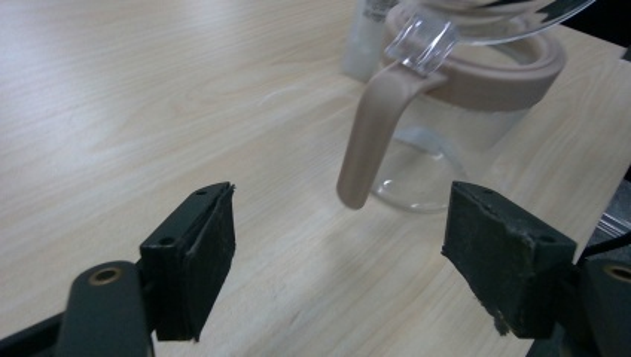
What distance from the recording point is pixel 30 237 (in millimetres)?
163

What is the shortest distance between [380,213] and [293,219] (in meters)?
0.051

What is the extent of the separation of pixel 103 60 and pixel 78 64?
19 mm

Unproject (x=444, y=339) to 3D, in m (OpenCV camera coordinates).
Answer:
(0.059, 0.074, 0.148)

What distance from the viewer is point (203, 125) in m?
0.230

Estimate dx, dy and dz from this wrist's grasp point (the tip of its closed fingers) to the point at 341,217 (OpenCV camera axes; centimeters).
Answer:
(0.5, 1.5, 7.5)

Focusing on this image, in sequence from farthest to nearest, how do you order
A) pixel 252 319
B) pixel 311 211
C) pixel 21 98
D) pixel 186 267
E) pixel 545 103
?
pixel 545 103 → pixel 21 98 → pixel 311 211 → pixel 252 319 → pixel 186 267

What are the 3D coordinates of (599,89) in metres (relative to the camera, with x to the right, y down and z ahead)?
(0.277, -0.087, 0.314)

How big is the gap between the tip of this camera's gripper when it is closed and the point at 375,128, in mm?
34

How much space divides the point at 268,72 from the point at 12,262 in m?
0.213

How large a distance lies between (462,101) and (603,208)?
16.0 cm

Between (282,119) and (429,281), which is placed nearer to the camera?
(429,281)

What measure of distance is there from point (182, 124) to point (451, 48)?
0.593ft

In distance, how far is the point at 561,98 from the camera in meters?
0.297

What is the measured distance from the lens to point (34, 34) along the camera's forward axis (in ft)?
0.942

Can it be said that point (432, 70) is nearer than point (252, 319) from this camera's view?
Yes

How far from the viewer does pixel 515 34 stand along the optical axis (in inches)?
6.37

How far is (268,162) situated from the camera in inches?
8.35

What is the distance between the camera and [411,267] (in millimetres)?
171

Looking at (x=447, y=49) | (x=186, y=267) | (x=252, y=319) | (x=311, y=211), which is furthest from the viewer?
(x=311, y=211)

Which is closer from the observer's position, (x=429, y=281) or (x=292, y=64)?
(x=429, y=281)

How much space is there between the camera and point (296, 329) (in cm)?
14.6

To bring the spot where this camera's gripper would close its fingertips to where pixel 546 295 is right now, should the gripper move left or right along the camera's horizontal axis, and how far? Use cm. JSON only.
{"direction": "right", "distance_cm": 3.6}

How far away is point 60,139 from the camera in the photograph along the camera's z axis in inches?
8.23

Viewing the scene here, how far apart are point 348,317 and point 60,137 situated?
0.699 ft

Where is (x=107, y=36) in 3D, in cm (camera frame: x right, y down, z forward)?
(-19.4, -13.3, 29.9)

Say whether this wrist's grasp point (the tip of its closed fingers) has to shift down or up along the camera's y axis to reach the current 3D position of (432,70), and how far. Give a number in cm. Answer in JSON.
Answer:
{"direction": "up", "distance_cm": 4.9}
